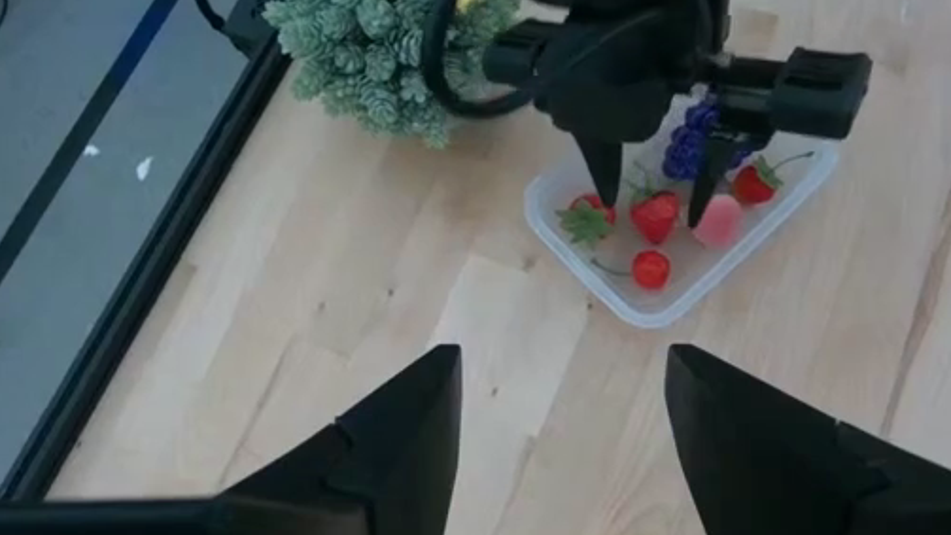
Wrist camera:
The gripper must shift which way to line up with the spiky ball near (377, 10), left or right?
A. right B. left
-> B.
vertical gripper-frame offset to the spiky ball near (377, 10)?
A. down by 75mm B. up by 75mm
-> B.
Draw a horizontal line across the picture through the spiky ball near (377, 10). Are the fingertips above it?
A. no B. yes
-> A.
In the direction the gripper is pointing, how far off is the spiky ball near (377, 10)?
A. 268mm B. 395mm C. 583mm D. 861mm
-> A.
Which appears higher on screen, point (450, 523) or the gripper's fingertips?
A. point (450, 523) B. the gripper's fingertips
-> B.
